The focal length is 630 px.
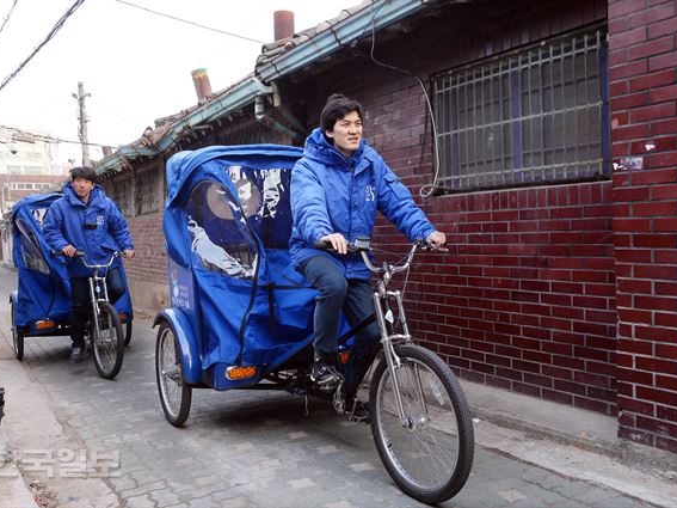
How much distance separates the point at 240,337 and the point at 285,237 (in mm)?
859

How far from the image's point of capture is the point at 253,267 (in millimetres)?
4045

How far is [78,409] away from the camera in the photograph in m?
5.03

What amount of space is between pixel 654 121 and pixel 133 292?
40.3 feet

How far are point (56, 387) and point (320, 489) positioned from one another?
3644 millimetres

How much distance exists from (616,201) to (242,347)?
231 centimetres

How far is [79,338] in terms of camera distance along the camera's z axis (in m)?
6.90

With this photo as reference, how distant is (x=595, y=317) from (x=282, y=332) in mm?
1937

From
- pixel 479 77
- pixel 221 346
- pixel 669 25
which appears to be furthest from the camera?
pixel 479 77

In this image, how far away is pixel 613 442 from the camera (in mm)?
3436

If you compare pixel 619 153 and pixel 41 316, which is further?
pixel 41 316

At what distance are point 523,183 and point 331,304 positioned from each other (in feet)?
6.27

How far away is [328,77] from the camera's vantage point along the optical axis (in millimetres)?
6380

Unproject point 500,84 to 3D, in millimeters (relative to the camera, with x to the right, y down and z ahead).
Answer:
(1194, -1247, 4605)

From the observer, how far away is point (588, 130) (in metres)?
4.02

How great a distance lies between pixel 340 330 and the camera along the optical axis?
12.6 ft

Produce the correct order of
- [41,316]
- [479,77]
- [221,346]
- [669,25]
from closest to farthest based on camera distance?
[669,25]
[221,346]
[479,77]
[41,316]

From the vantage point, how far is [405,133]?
5397 millimetres

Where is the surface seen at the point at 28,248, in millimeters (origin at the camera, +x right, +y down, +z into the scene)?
(-3559, -69, 7237)

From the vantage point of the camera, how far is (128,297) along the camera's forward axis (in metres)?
7.01

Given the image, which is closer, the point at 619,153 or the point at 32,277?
the point at 619,153

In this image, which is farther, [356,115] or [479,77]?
[479,77]

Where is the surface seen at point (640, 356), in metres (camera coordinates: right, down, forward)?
(1.59, 0.54, 3.28)
